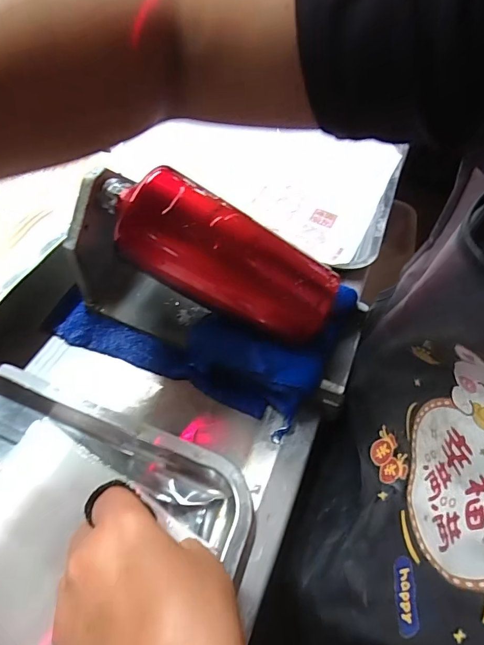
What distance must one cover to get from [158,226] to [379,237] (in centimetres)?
27.5

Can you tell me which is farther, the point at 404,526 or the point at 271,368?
the point at 271,368

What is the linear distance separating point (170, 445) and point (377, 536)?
149 millimetres

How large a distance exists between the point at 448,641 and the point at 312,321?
0.190 metres

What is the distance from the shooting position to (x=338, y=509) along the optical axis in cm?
30.2

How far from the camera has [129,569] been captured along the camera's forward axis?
0.570 feet

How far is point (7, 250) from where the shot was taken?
37.0 cm

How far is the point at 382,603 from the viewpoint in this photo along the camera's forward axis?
0.731 feet

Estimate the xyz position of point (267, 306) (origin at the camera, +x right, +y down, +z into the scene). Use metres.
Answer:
(0.019, -0.012, 0.306)

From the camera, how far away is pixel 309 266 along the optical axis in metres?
0.317

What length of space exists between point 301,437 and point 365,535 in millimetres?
88

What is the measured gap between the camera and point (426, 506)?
22.2cm

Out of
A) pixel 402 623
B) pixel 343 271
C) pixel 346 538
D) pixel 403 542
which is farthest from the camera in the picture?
pixel 343 271

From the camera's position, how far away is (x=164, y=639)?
154mm

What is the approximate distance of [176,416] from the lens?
1.068ft

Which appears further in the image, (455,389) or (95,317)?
(95,317)

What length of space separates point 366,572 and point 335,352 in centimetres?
17.5

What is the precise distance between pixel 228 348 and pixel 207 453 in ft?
0.261

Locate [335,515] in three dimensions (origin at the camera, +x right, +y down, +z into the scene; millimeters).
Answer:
(68, 141, 299)

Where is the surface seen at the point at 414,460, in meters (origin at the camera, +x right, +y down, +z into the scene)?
(0.104, 0.083, 0.247)

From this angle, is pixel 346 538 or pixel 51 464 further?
pixel 51 464

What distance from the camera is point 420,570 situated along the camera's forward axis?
0.214 m

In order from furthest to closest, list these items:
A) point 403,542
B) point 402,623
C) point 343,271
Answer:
point 343,271, point 403,542, point 402,623
